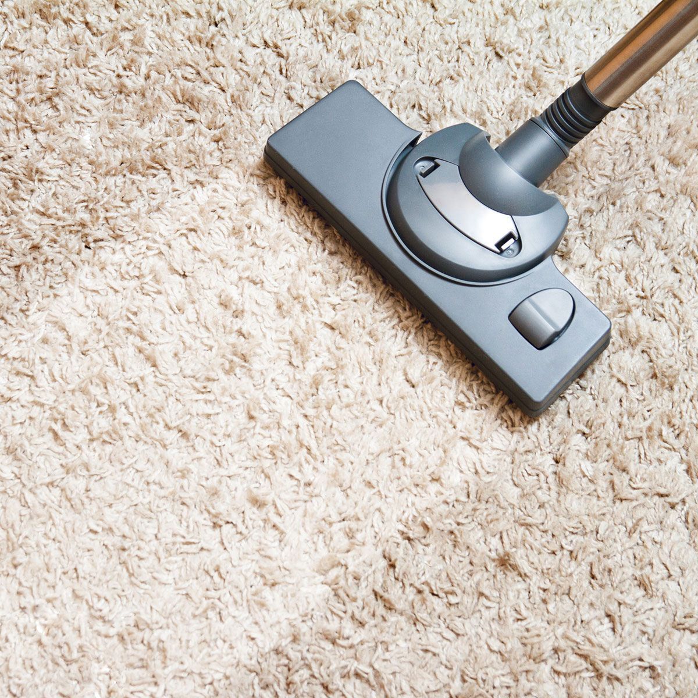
What's the biggest dimension of the ribbed flexible joint at [552, 134]?
Answer:
0.080 m
I'm wondering whether the gray pedal button is less wide than 0.06 m.
Answer:
yes
The ribbed flexible joint at [552, 134]: how wide?
Answer:
0.036 m
